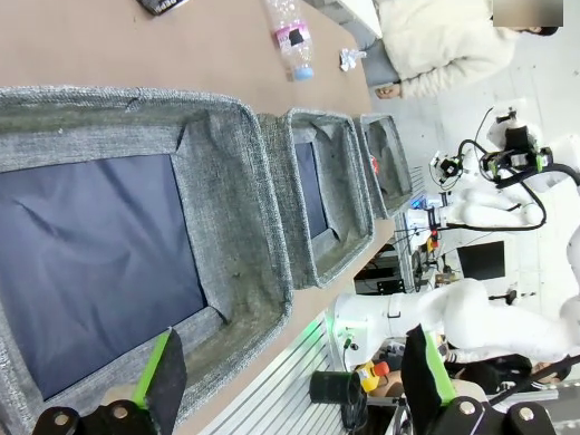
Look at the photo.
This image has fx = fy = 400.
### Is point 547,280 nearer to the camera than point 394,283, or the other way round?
point 394,283

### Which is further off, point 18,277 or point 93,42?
point 93,42

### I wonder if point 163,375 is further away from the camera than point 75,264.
No

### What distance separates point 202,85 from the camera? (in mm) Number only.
453

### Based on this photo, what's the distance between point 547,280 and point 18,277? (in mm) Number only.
3786

